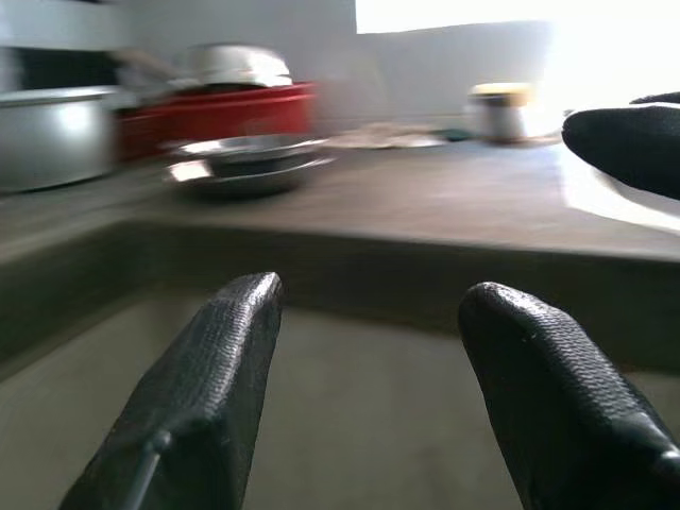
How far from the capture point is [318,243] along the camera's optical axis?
359 millimetres

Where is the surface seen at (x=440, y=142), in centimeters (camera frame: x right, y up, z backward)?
(17.0, 20.1, -75.7)

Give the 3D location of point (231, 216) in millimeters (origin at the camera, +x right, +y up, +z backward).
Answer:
(-109, 40, -419)

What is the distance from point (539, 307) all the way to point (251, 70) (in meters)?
0.78

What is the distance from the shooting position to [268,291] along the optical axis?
8.8 cm

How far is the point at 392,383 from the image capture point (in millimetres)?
430

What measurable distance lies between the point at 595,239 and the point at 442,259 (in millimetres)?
107

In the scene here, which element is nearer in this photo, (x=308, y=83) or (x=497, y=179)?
(x=497, y=179)

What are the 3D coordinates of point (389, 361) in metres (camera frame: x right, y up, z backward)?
(0.044, -0.101, -0.417)

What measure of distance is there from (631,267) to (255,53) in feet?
2.31

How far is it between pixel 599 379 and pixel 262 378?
0.06m

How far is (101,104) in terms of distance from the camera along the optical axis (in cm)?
65.0

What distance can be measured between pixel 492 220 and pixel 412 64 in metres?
0.58

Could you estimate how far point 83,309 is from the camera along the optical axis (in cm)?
41.1

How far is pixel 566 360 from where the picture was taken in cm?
6.5

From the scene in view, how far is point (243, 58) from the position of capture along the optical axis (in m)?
0.76

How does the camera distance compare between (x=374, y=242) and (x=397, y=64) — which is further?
(x=397, y=64)

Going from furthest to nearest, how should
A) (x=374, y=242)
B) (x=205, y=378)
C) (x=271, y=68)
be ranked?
(x=271, y=68)
(x=374, y=242)
(x=205, y=378)

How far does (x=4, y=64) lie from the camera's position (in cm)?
83.1

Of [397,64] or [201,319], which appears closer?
[201,319]

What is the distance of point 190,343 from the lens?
0.219 ft

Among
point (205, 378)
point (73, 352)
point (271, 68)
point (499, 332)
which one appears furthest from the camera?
point (271, 68)

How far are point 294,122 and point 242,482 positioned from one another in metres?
0.77
